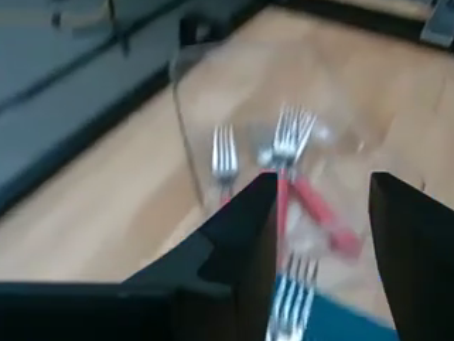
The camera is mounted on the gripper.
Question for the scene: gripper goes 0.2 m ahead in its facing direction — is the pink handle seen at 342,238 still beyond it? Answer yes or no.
yes

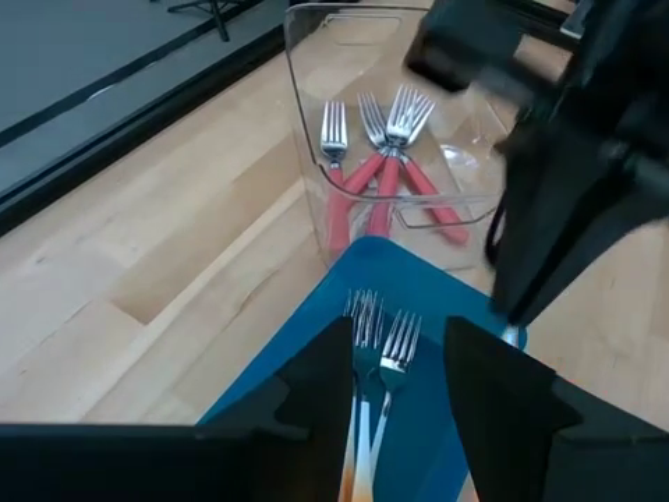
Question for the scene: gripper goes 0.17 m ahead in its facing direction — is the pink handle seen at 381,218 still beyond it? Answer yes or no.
yes

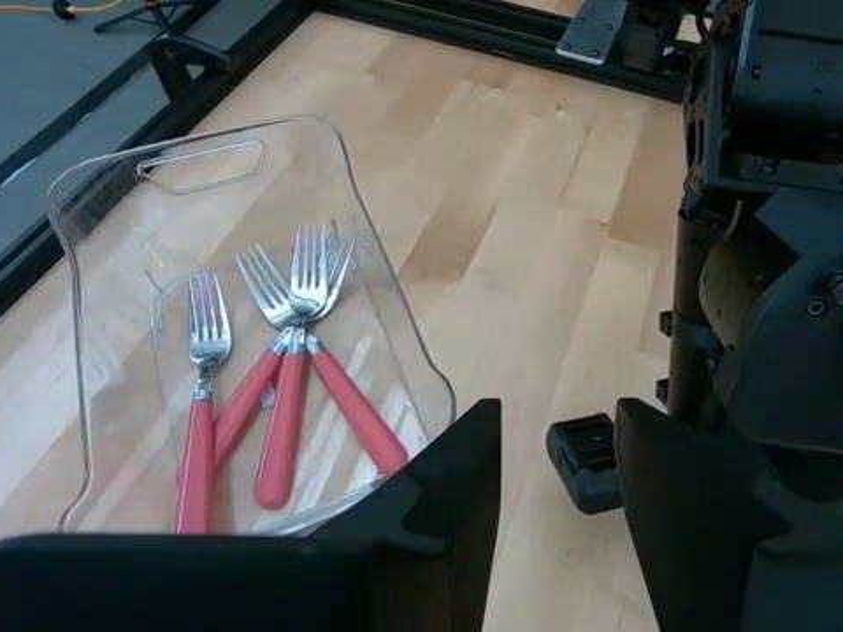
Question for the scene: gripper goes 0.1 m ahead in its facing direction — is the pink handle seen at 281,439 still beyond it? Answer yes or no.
yes

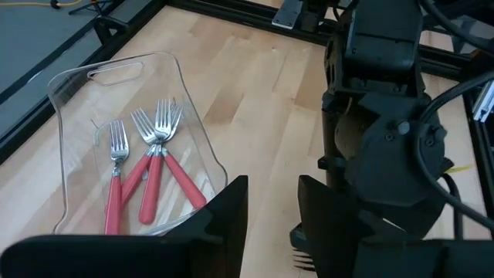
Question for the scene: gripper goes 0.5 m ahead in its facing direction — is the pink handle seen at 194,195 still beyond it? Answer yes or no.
no

